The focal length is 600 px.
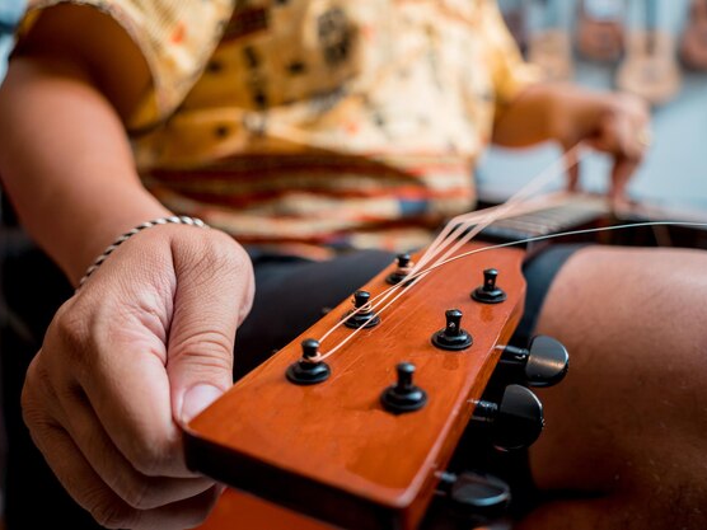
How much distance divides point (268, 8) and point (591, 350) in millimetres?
503

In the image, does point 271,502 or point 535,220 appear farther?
point 535,220

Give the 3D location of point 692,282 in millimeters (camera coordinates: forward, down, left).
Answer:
(443, 13, -252)

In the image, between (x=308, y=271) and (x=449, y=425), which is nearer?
(x=449, y=425)

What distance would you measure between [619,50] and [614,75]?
2.8 inches

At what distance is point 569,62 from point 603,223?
3.43 feet

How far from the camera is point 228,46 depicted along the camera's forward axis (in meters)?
0.68

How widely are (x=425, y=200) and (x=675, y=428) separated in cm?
44

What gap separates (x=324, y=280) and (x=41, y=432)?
0.23 metres

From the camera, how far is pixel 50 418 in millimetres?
350

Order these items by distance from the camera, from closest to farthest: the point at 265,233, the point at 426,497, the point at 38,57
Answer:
the point at 426,497
the point at 38,57
the point at 265,233

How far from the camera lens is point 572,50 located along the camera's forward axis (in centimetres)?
179

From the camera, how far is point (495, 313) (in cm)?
38

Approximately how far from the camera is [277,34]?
0.68 metres

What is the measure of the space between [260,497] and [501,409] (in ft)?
0.41

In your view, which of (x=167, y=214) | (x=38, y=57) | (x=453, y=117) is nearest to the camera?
(x=167, y=214)

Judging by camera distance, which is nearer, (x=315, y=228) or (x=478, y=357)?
(x=478, y=357)

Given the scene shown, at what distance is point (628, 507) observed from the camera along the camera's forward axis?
385mm

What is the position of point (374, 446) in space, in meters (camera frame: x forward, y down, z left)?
(0.26, 0.08, -0.01)

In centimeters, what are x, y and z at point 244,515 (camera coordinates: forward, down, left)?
(42, 18, 8)

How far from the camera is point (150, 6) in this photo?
56cm

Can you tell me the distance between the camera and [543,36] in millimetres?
1784

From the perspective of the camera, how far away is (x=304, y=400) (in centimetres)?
29
